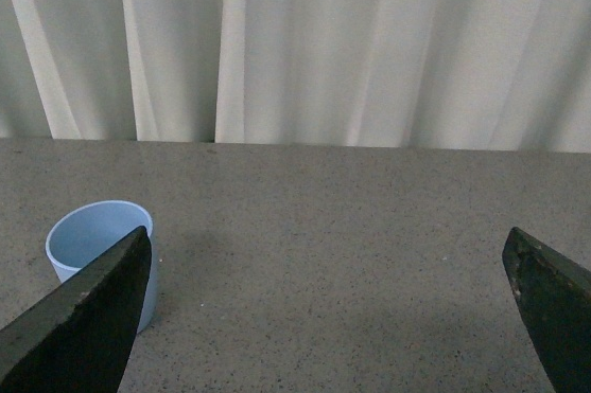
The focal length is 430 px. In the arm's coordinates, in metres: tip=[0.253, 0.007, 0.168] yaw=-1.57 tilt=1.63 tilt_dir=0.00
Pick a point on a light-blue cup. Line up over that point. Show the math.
Light-blue cup: pixel (84, 236)
Where the gripper would land: below the image
Offset right in the image ≈ -0.175 m
Offset up in the image ≈ 0.211 m
Image right, in the arm's axes = (cos(yaw), sin(yaw)) = (cos(-1.57), sin(-1.57)) = (0.001, -1.000)
Image up, in the arm's axes = (-sin(yaw), cos(yaw)) = (1.000, 0.001)
Move = offset right × image right + offset up × image up = -0.175 × (0.001, -1.000) + 0.211 × (1.000, 0.001) = (0.211, 0.175) m
Goal = tip + move = (0.253, 0.007) + (0.211, 0.175) = (0.464, 0.182) m
Length of the move = √(0.211² + 0.175²) = 0.274 m
Already lined up (within 0.02 m)? 0.274 ≥ 0.02, so no
